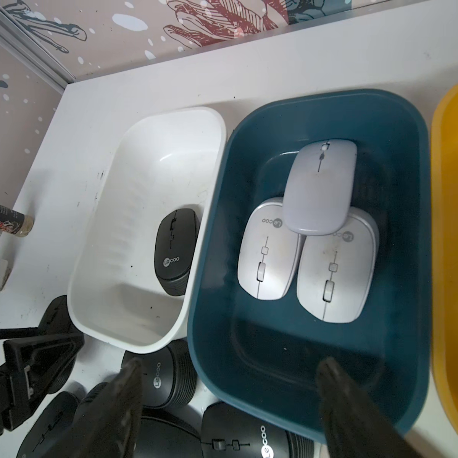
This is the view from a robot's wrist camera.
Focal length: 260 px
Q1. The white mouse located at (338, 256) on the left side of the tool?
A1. nope

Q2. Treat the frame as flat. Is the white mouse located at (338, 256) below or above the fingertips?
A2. above

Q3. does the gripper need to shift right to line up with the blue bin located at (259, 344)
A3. yep

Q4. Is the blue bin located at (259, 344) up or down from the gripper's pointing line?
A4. down

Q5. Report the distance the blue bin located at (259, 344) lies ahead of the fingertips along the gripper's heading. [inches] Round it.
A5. 4 inches

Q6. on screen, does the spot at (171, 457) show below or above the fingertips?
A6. below

